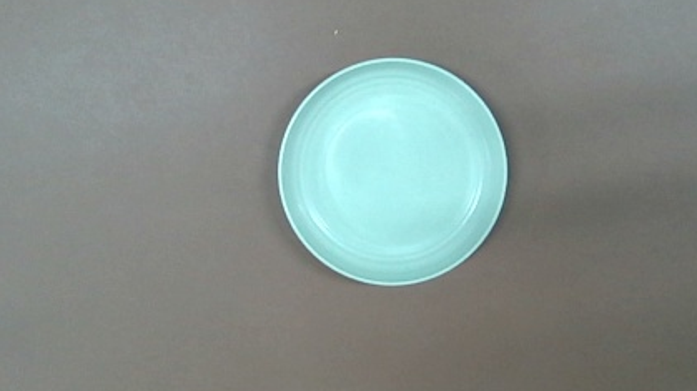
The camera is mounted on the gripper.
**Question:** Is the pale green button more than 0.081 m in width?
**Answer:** yes

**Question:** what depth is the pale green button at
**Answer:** 0.552 m

